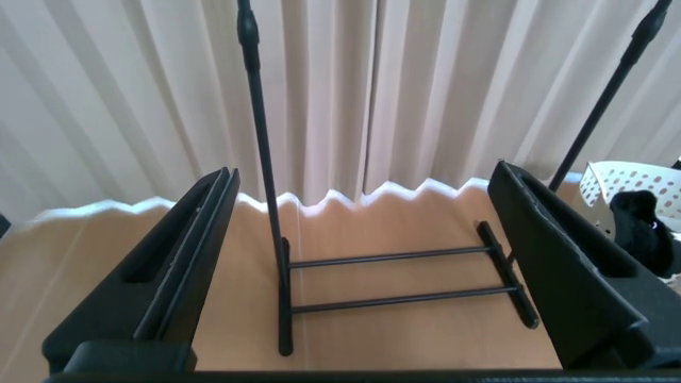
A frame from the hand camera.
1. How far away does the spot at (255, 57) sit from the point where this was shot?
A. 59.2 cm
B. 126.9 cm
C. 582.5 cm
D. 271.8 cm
A. 59.2 cm
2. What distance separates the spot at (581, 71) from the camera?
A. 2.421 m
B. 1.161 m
B. 1.161 m
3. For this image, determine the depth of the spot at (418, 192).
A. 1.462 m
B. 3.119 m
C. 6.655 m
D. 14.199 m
A. 1.462 m
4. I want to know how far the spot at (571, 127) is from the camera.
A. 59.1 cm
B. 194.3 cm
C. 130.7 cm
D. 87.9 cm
C. 130.7 cm
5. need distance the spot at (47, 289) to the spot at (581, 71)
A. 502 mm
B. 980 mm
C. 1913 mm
C. 1913 mm
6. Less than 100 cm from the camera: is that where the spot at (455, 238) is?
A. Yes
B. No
B. No
